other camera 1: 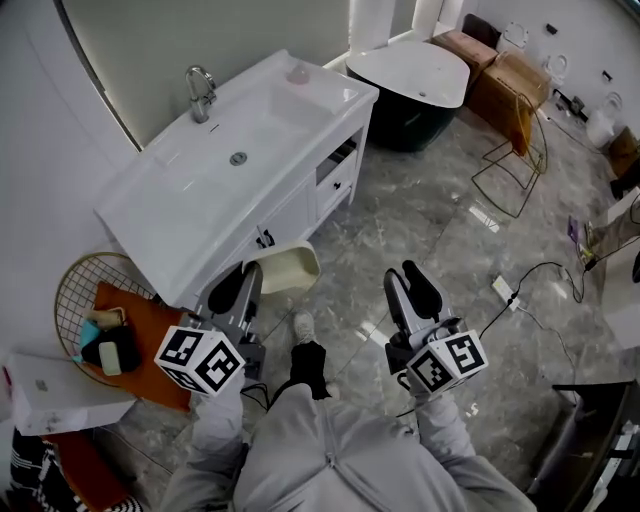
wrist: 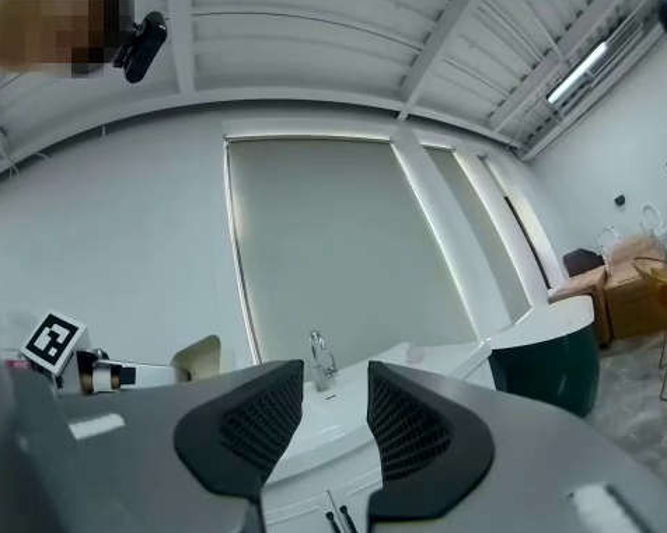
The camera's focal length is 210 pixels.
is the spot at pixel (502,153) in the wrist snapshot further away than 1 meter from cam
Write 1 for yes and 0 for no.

1

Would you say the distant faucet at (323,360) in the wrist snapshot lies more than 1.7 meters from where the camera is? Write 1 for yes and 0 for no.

0

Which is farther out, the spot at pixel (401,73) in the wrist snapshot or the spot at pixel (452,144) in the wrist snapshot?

the spot at pixel (452,144) in the wrist snapshot

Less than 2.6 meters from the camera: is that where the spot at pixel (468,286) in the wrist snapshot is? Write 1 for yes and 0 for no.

1

